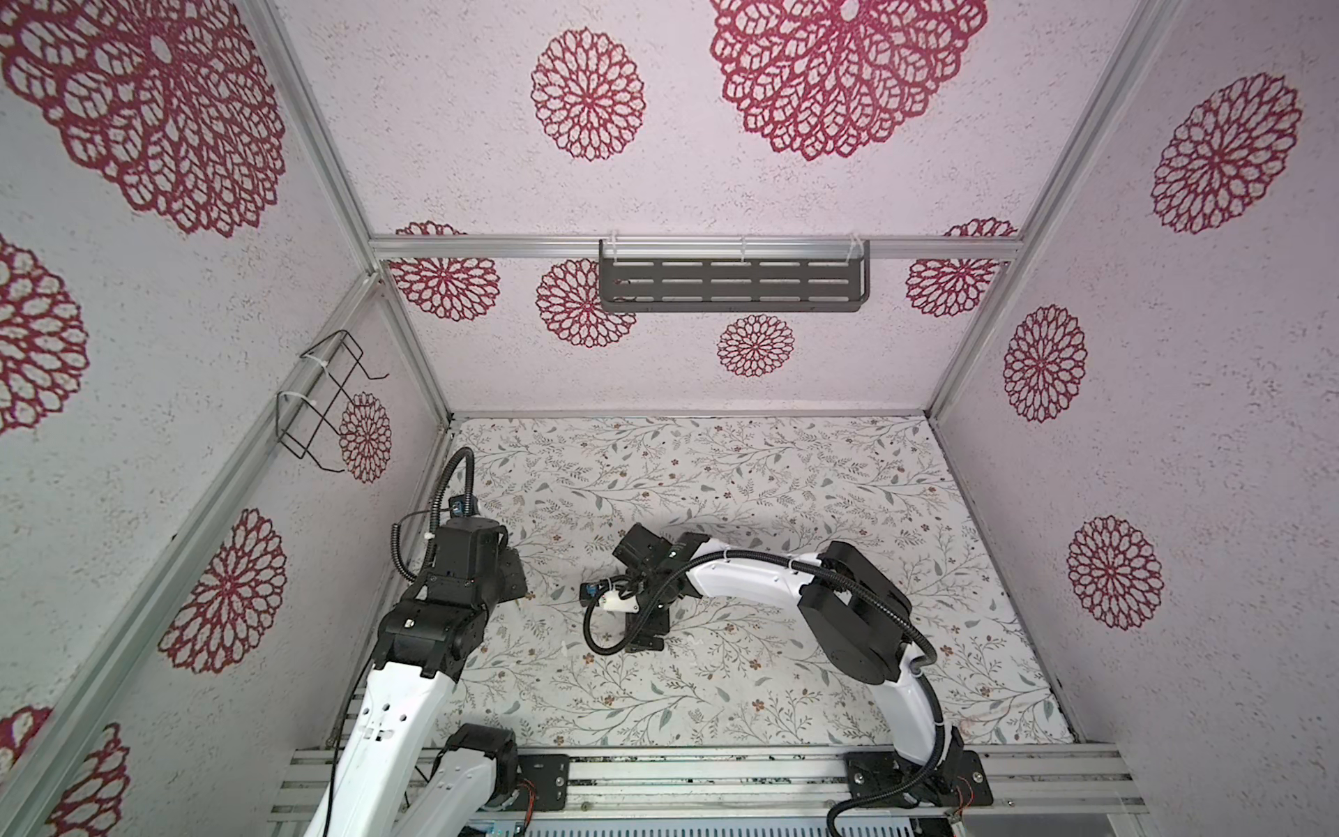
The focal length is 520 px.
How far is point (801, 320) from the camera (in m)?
1.10
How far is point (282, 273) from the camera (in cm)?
75.4
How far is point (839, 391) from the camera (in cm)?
125.3
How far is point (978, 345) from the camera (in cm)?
109.8
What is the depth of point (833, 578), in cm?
57.6
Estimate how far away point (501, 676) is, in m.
0.85
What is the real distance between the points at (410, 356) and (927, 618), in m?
1.15
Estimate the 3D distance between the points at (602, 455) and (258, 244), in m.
0.68
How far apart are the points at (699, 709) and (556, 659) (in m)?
0.25
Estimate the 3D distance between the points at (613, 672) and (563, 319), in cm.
70.0
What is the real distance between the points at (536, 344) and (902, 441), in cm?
85.3
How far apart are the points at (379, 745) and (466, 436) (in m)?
0.85
